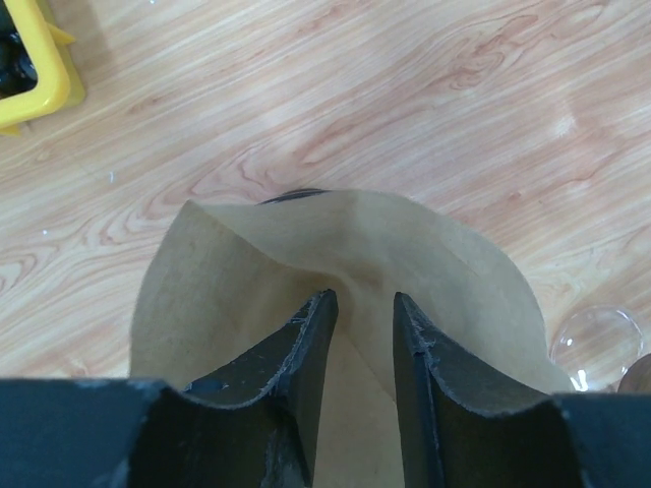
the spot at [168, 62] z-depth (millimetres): 320
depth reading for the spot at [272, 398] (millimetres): 66
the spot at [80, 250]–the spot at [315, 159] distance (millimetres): 187
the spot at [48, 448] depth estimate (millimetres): 32
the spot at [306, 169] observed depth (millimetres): 332
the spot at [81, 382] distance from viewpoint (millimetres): 36
